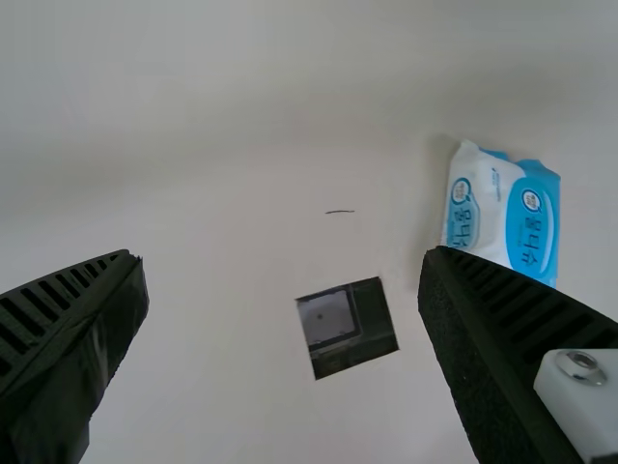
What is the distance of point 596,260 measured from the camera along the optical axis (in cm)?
35.6

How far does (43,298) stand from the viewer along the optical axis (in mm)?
86

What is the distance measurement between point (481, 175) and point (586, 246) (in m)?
0.17

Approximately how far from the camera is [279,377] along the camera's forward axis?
0.26 m

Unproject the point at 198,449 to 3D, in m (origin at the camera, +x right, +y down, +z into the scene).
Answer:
(-0.072, 0.146, 0.244)

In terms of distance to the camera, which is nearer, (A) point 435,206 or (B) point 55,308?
(B) point 55,308

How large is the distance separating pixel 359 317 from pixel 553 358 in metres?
0.23

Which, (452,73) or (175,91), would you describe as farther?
(452,73)

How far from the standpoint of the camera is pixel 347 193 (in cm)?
29.6

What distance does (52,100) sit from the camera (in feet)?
0.82

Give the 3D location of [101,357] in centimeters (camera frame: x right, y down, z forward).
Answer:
(-4.8, 3.0, 8.6)

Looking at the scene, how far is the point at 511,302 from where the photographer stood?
8.7 centimetres

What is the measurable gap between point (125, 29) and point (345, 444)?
338 millimetres

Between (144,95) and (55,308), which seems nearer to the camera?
(55,308)

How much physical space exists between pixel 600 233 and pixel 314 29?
1.080 ft

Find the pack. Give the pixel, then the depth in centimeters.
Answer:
[507, 213], 26.8 centimeters

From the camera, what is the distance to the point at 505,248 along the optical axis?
0.26 meters

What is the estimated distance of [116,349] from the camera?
9.4 centimetres
